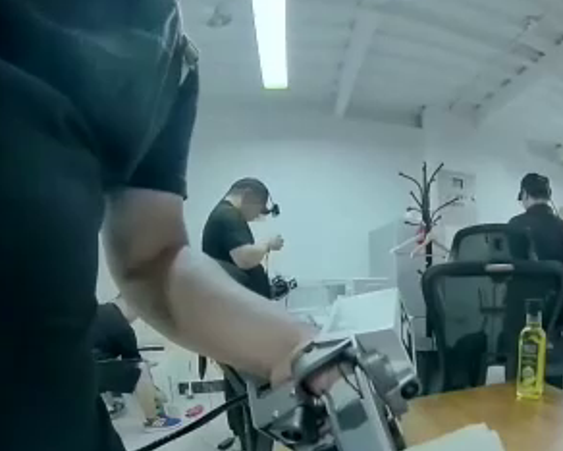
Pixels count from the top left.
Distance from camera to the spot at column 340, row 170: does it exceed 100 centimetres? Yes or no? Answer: yes
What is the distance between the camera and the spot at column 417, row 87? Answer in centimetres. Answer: around 250.0 centimetres
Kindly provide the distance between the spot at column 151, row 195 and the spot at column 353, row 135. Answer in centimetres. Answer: around 326.2 centimetres
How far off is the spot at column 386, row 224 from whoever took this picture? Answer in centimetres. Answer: around 290.2 centimetres
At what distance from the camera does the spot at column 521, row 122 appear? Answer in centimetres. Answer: around 250.1 centimetres
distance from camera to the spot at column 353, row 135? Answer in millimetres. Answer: around 3295 millimetres
